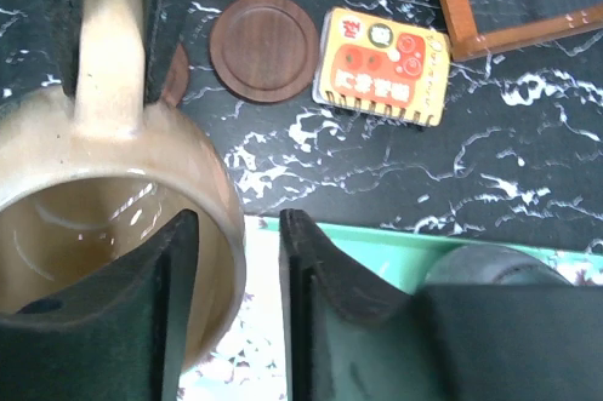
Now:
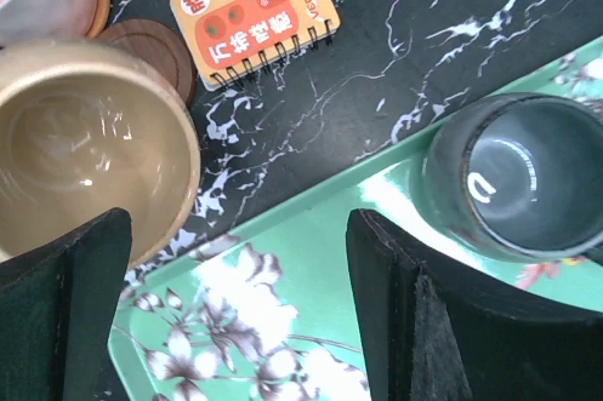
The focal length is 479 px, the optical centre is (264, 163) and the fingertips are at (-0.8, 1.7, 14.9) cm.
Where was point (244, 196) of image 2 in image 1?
[285, 196]
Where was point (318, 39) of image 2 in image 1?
[416, 123]
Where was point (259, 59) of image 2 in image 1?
[367, 106]
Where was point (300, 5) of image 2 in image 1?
[421, 90]
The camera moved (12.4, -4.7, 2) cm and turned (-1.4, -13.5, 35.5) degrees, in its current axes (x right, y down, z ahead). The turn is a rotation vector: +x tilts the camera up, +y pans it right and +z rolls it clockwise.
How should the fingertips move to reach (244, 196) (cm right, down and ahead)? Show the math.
Same point in image 1: (285, 196)
Lens distortion: small
With the camera's turn undone = (285, 196) rotated by (1.4, 13.5, -35.5) degrees = (407, 132)
Disparity in x = 407 - 244 = 163 px
Pixels from centre = 407 - 264 = 143 px
Depth = (focal length * move right - pixels from centre * move ahead) / disparity = (479 * 12.4 - 143 * 2) / 163 = (5939.6 - 286) / 163 = 5653.6 / 163 = 34.7 cm
Right of the camera = (x - centre x) * depth / focal length = (244 - 264) * 34.7 / 479 = -1.4 cm
Down from the camera = (y - centre y) * depth / focal length = (196 - 163) * 34.7 / 479 = 2.4 cm
Offset = (right, down, depth) - fingertips = (-1.4, 2.4, 34.7) - (-0.8, 1.7, 14.9) = (-0.6, 0.7, 19.8) cm
If I closed now, would that point be between the fingertips? no
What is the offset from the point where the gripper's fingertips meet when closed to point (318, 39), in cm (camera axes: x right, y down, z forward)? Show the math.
Same point in image 1: (416, 123)
Lens distortion: small
With the camera's turn undone = (416, 123) rotated by (1.4, 13.5, -35.5) degrees = (483, -18)
Disparity in x = 483 - 318 = 165 px
Pixels from centre = 483 - 264 = 219 px
Depth = (focal length * move right - pixels from centre * move ahead) / disparity = (479 * 12.4 - 219 * 2) / 165 = (5939.6 - 438) / 165 = 5501.6 / 165 = 33.3 cm
Right of the camera = (x - centre x) * depth / focal length = (318 - 264) * 33.3 / 479 = 3.8 cm
Down from the camera = (y - centre y) * depth / focal length = (39 - 163) * 33.3 / 479 = -8.6 cm
Offset = (right, down, depth) - fingertips = (3.8, -8.6, 33.3) - (-0.8, 1.7, 14.9) = (4.6, -10.3, 18.4) cm
If I closed now, would that point be between the fingertips? no
